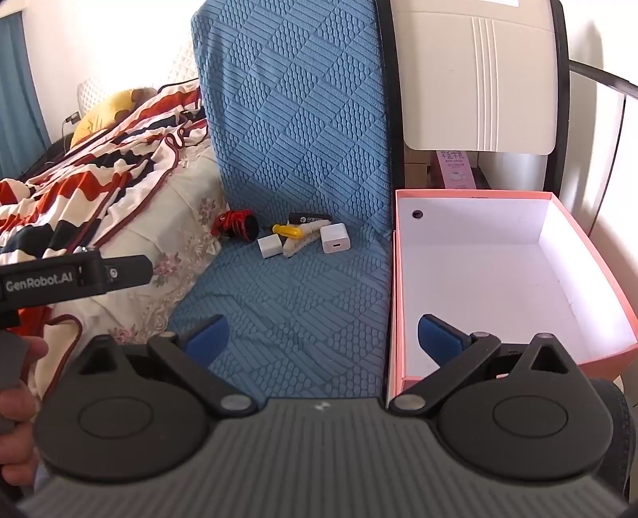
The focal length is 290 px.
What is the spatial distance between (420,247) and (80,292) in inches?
20.29

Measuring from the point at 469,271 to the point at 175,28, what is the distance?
1785 mm

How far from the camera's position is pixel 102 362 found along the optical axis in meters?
0.067

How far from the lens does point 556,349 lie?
65 millimetres

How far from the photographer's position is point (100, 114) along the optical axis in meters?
1.342

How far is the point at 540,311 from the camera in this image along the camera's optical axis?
35.9 cm

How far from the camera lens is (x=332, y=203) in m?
0.576

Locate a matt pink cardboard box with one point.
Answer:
(595, 258)

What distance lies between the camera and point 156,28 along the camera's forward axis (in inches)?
45.51

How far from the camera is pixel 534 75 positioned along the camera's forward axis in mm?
331

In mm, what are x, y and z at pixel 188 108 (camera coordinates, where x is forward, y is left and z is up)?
(1038, 561, 564)

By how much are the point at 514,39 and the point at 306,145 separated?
42.7 centimetres

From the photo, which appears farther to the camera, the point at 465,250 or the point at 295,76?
the point at 465,250

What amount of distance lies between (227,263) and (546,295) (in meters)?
0.599

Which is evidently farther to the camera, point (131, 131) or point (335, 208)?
point (131, 131)

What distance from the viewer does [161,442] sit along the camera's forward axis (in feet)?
0.127

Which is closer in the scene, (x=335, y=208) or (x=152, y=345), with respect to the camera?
(x=152, y=345)

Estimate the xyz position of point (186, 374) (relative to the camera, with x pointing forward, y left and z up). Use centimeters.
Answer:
(6.3, 3.5, -3.3)
